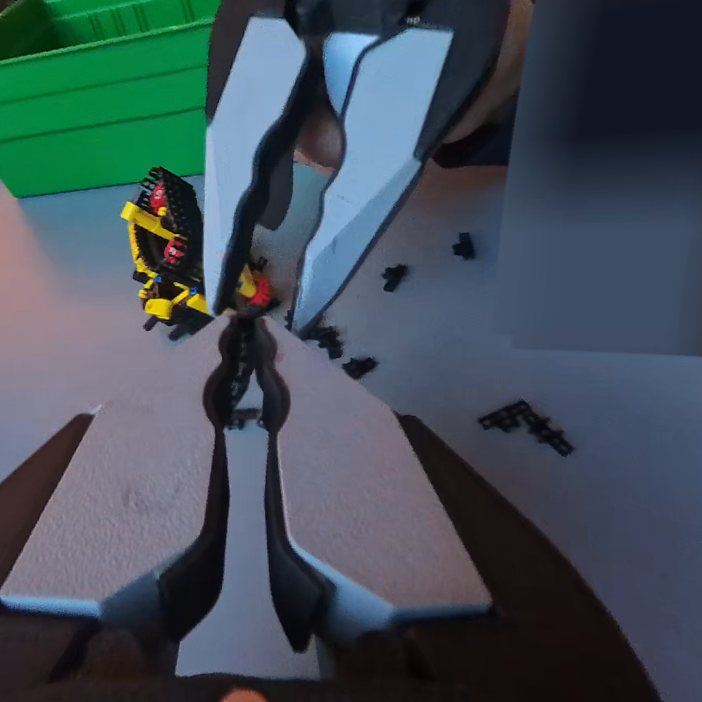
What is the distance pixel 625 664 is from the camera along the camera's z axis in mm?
65

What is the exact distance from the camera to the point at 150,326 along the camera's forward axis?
0.819ft

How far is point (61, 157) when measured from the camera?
0.362 m

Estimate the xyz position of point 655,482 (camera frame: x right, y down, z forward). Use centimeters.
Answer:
(10.5, 4.7, 20.6)

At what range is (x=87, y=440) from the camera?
81 millimetres

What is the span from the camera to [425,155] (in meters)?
0.161

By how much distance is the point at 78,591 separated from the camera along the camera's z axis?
0.059 meters

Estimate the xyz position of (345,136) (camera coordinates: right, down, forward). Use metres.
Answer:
(-0.004, -0.067, 0.164)

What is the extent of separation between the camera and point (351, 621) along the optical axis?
0.219ft

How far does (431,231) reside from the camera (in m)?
0.313

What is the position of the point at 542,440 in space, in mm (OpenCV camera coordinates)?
(71, 35, 217)

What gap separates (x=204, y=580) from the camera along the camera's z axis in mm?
68

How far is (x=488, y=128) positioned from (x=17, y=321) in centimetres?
28.8
